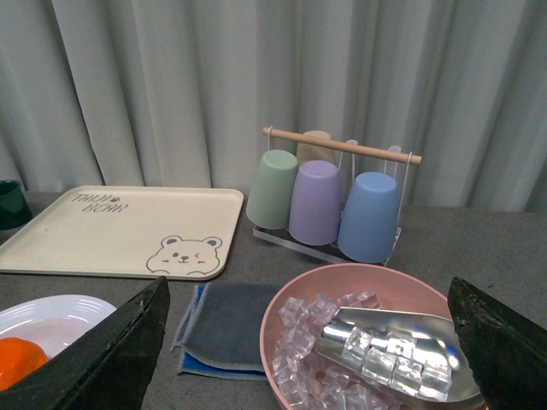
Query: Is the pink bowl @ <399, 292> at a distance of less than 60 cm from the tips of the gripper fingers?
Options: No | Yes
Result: Yes
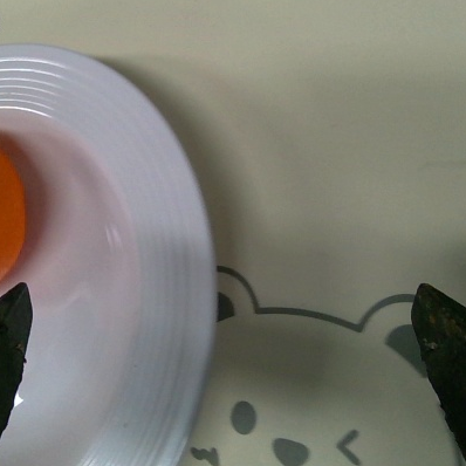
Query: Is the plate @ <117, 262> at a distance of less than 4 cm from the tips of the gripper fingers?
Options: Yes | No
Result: No
